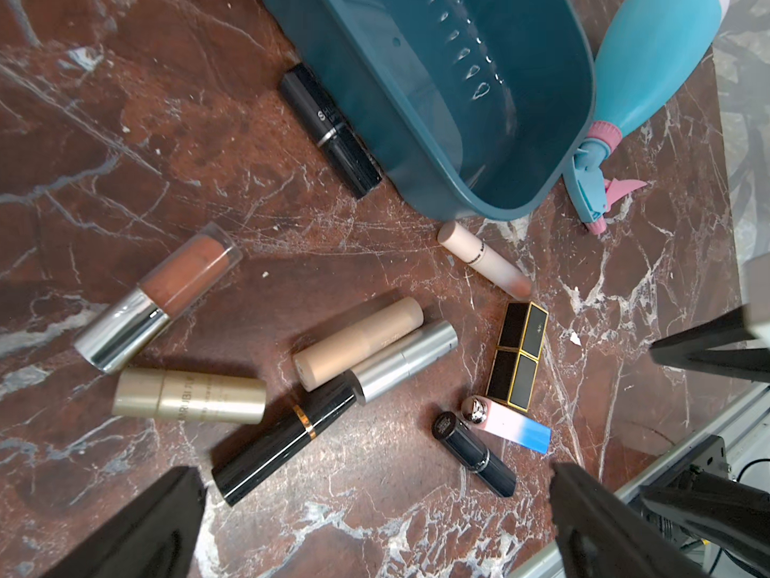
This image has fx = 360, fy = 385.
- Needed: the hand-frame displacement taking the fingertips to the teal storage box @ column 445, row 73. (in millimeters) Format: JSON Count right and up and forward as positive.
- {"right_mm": 54, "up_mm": 96, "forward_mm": 241}
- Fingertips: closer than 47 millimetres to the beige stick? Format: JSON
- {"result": false}
